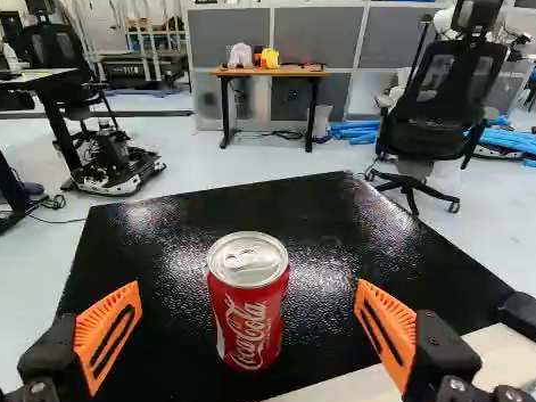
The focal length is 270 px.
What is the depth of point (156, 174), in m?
2.34
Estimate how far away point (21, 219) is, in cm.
179.1
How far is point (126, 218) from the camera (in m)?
0.40
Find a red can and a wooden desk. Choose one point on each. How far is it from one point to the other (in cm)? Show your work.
Red can: at (248, 326), depth ≈ 18.5 cm
Wooden desk: at (280, 72), depth ≈ 227.5 cm
Difference in the image plane ≈ 140.8 cm
Depth difference = 227.5 − 18.5 = 209.0 cm
Distance = √(difference in the image plane² + depth difference²) = √(140.8² + 209.0²) = 252.0 cm
